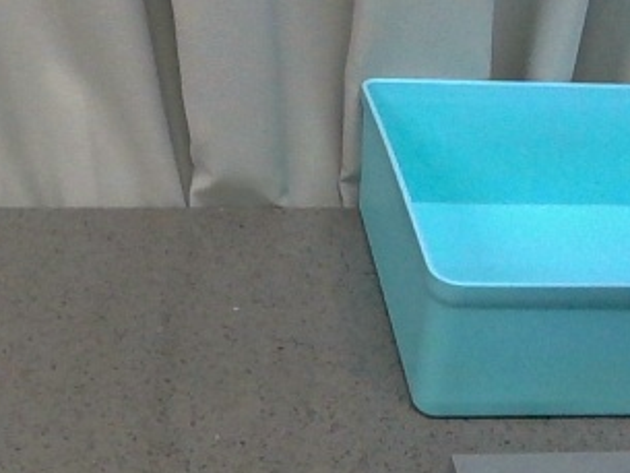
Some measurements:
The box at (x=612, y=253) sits 0.623 meters from the camera.
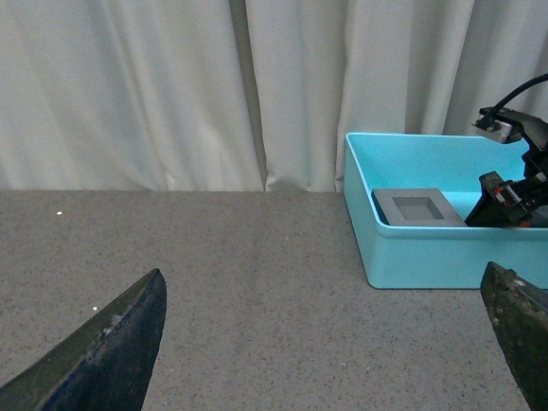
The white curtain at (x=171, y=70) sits 0.531 meters from the camera.
